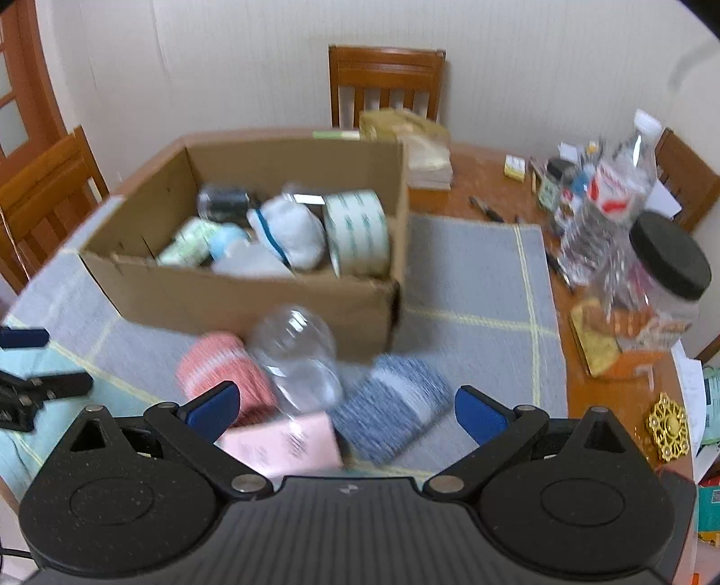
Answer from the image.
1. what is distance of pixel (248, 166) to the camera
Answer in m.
Pixel (248, 166) has a depth from the camera of 0.380 metres.
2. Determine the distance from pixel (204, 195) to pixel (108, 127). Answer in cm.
As the crow flies, pixel (204, 195) to pixel (108, 127) is 164.2 centimetres.
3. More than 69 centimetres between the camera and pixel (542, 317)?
No
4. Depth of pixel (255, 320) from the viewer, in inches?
The camera is separated from pixel (255, 320) by 9.6 inches.
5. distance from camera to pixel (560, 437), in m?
The camera is separated from pixel (560, 437) by 0.073 metres.
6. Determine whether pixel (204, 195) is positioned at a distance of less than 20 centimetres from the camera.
No
